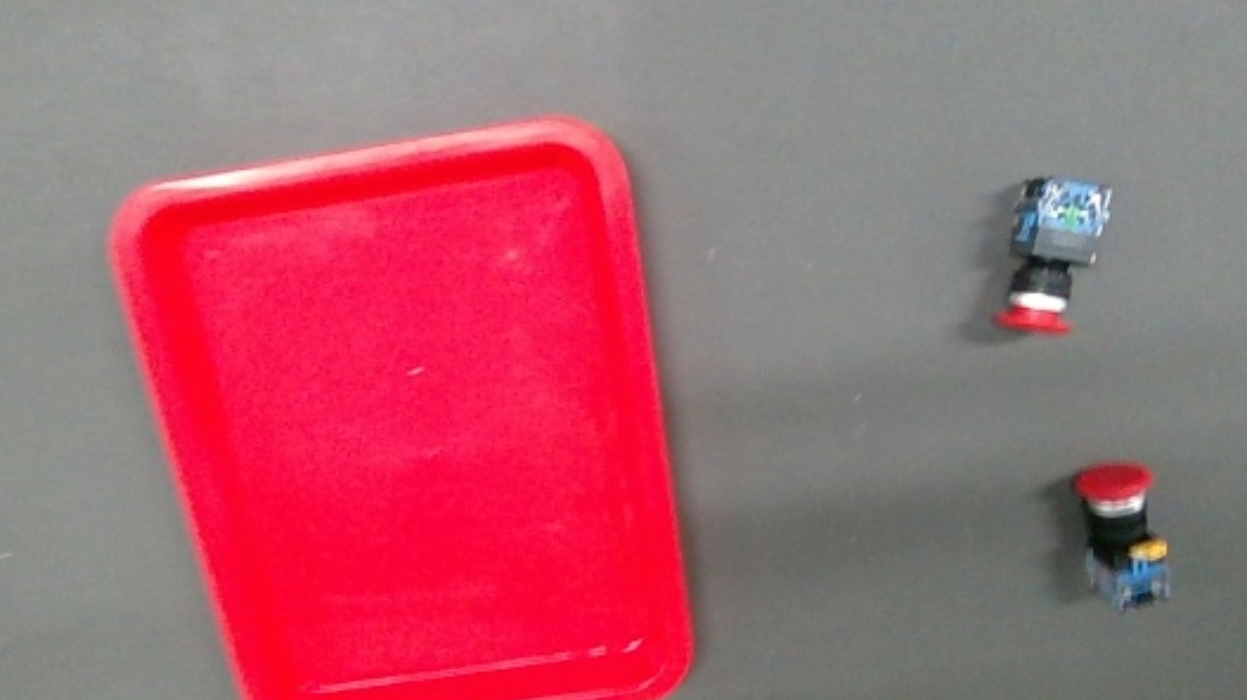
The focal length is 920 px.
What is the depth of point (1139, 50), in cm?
46.8
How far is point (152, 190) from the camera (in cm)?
46.5
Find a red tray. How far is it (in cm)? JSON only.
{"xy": [391, 339], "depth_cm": 50.7}
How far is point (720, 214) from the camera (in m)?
0.490
